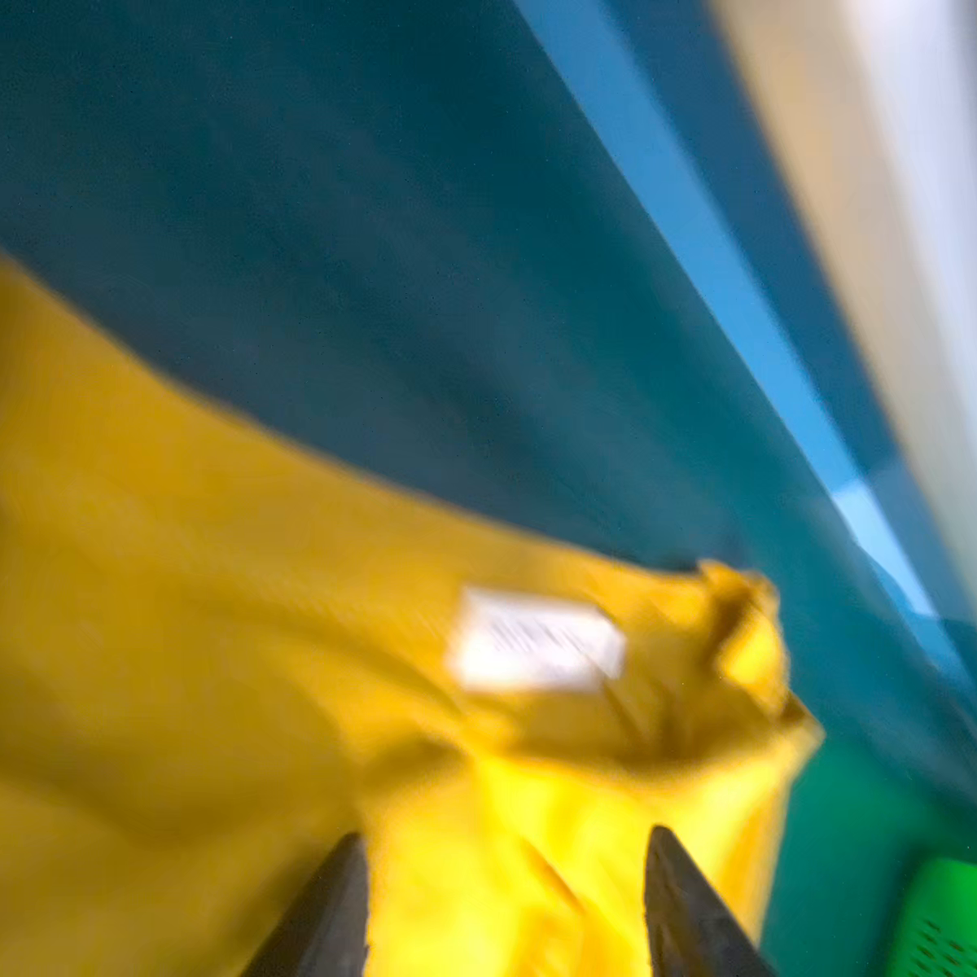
Q1. Test item: indicate whether the yellow cloth at <163, 551> is located left or right of the gripper.
A1. Left

Q2. How far is the yellow cloth at <163, 551> displaced vertically from the end effector's aim, in the end effector frame? No need to be exact.
A2. Up 5cm

